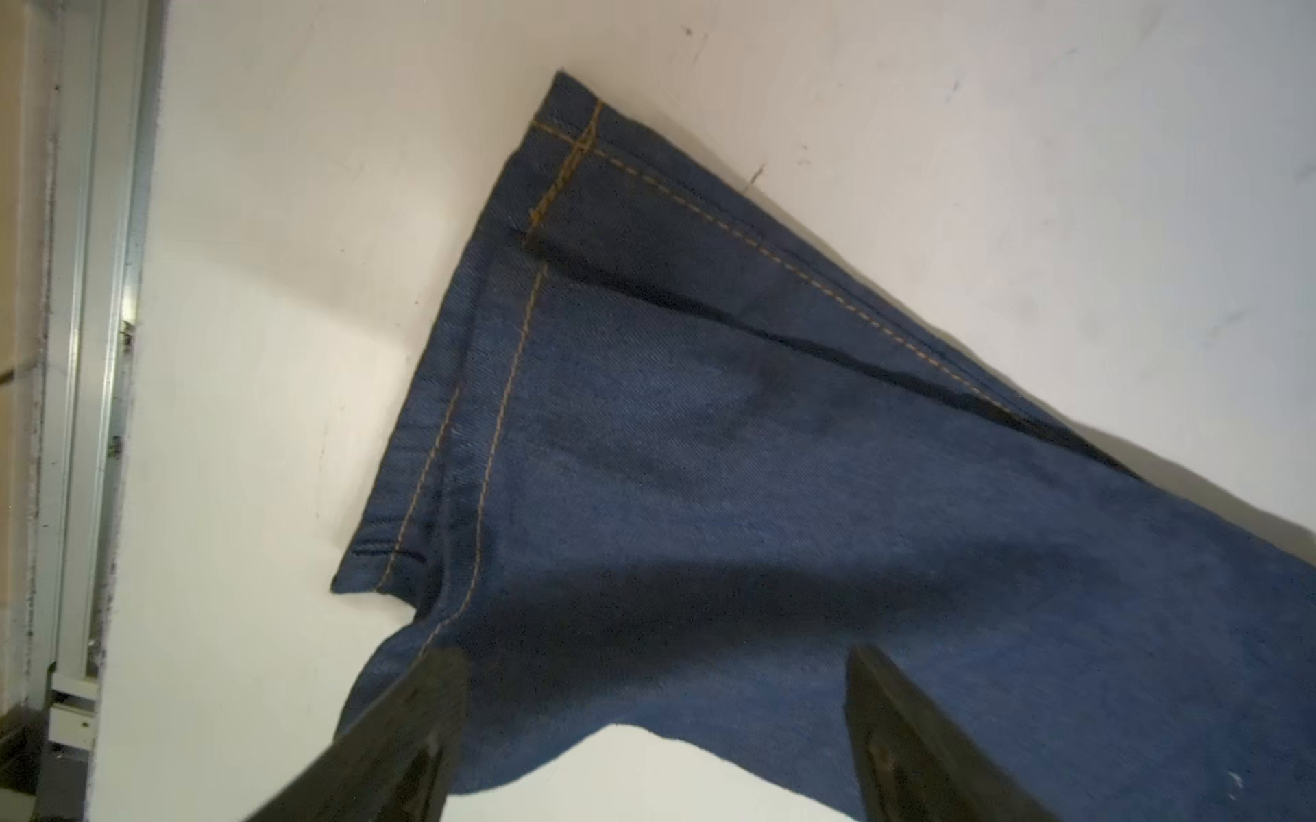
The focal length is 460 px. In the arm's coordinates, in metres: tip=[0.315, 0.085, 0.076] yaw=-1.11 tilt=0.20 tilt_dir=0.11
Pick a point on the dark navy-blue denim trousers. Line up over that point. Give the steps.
Dark navy-blue denim trousers: pixel (706, 477)
Going straight down, the gripper lands at: (638, 520)
Gap right in the picture: about 0.022 m
Gap up in the picture: about 0.015 m
Picture right, in the arm's axes = (cos(yaw), sin(yaw)) = (cos(-1.11), sin(-1.11)) = (0.445, -0.896)
Picture up, in the arm's axes = (-sin(yaw), cos(yaw)) = (0.896, 0.445)
Move = gap right * picture right + gap up * picture up = 0.022 * (0.445, -0.896) + 0.015 * (0.896, 0.445) = (0.023, -0.013) m
Target = tip + move = (0.315, 0.085) + (0.023, -0.013) = (0.338, 0.072) m
Distance to move = sqrt(0.023^2 + (-0.013)^2) = 0.026 m
Lined up to begin with (within 0.02 m)? 0.026 >= 0.02, so no
